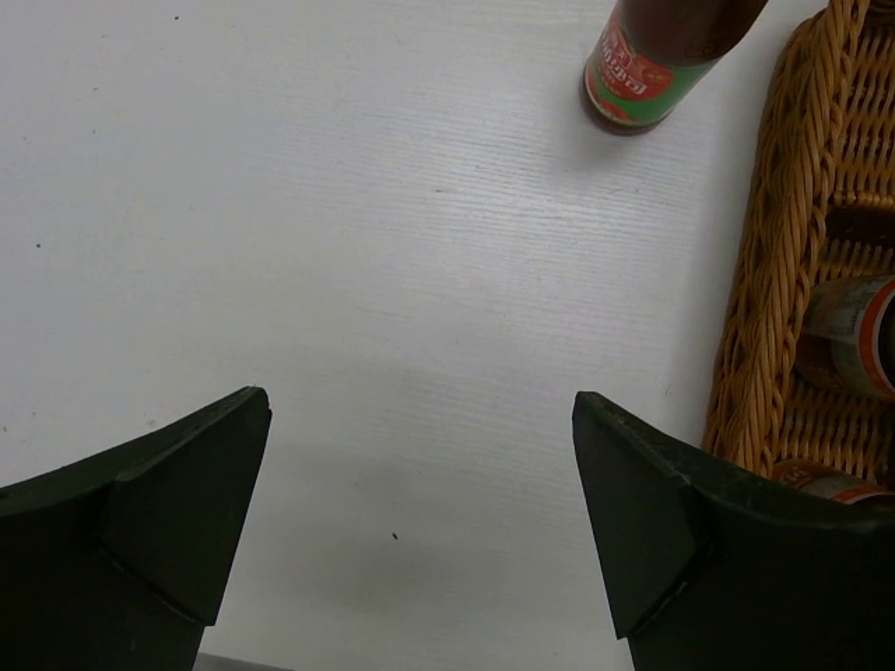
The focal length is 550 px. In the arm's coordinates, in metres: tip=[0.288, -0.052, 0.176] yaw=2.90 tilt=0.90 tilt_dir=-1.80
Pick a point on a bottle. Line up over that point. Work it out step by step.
Bottle: at (846, 341)
Where the gripper would land: (434, 373)
Error right in the image ≈ 0.191 m
Error up in the image ≈ 0.018 m
Image right, in the arm's axes = (cos(yaw), sin(yaw)) = (cos(2.90), sin(2.90)) = (-0.971, 0.239)
Image up, in the arm's axes = (-sin(yaw), cos(yaw)) = (-0.239, -0.971)
Move = error right · image right + error up · image up = 0.191 · (-0.971, 0.239) + 0.018 · (-0.239, -0.971) = (-0.190, 0.028) m
New position = tip + move = (0.288, -0.052) + (-0.190, 0.028) = (0.098, -0.024) m
Length of the move = √((-0.190)² + 0.028²) = 0.192 m
Lined up before moving (within 0.02 m)? 0.192 ≥ 0.02, so no
